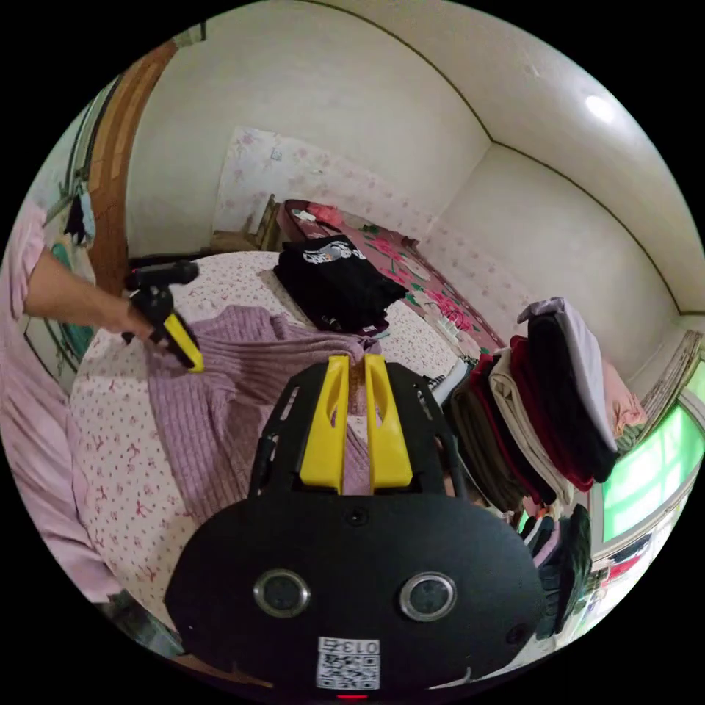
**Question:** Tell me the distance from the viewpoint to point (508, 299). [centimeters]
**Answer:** 212.1

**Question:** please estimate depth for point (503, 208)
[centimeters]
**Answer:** 181.1

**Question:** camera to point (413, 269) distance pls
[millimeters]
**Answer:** 2147

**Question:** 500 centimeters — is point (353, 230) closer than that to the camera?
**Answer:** Yes.

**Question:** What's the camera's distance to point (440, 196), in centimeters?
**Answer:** 217.4

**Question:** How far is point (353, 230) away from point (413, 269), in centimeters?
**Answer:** 81.3

